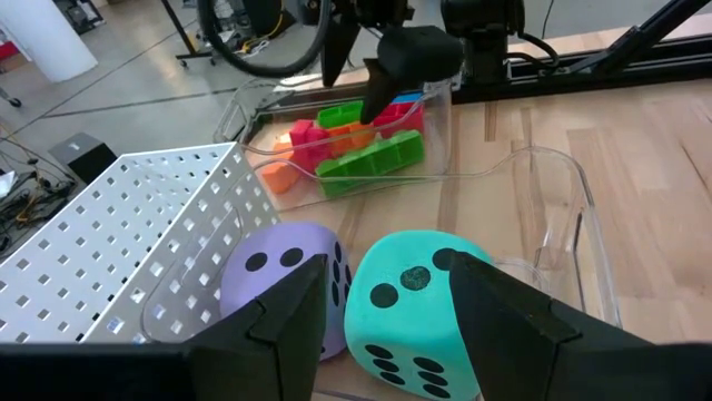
Gripper direction (vertical, image) to get away from the teal die located at (404, 340): up.
Carrying the purple die located at (280, 246) to the teal die located at (404, 340) means a horizontal move to the right in the frame.
Along the image's vertical axis, the teal die located at (404, 340) is displaced from the purple die located at (280, 246) in this direction: down.
